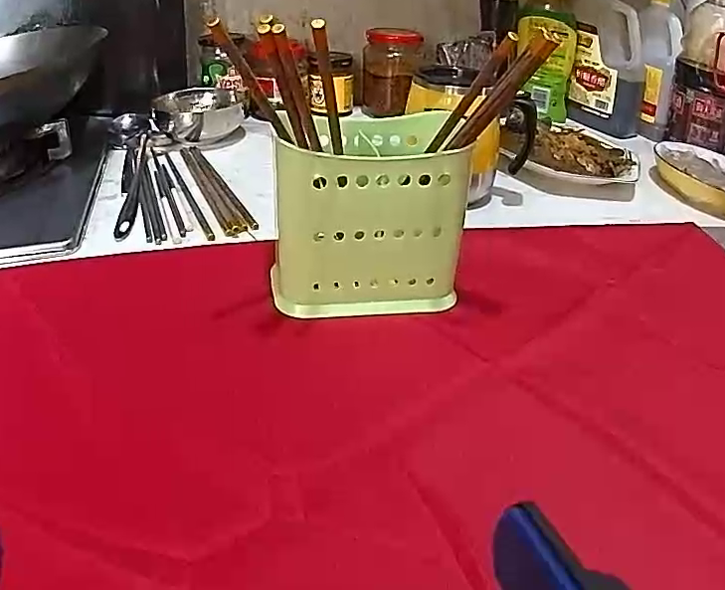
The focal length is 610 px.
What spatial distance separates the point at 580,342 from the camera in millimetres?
452

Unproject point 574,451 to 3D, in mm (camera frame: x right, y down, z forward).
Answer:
(135, 93, 360)

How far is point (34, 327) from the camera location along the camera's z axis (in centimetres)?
41.5

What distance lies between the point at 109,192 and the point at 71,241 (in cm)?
12.6

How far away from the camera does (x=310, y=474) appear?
33.0cm

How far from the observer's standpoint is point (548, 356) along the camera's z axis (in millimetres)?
437

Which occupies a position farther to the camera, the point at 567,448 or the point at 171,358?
the point at 171,358

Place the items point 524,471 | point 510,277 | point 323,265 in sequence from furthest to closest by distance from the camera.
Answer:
point 510,277
point 323,265
point 524,471

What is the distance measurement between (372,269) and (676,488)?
259 mm

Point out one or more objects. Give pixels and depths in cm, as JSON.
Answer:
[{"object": "white counter", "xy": [596, 194], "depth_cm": 71.1}, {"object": "green perforated utensil holder", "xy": [369, 219], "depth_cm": 41.9}, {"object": "red tablecloth", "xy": [248, 454], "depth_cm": 33.7}]

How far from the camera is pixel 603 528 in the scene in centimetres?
31.1

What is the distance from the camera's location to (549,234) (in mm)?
597

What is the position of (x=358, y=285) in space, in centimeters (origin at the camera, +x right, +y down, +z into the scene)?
(-0.3, -0.7, 45.0)

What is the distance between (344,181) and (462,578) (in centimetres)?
25.4

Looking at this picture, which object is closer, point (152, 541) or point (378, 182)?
point (152, 541)

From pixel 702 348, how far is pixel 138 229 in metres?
0.526

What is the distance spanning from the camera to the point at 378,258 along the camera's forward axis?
44.0 centimetres

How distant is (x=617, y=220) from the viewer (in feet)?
2.148
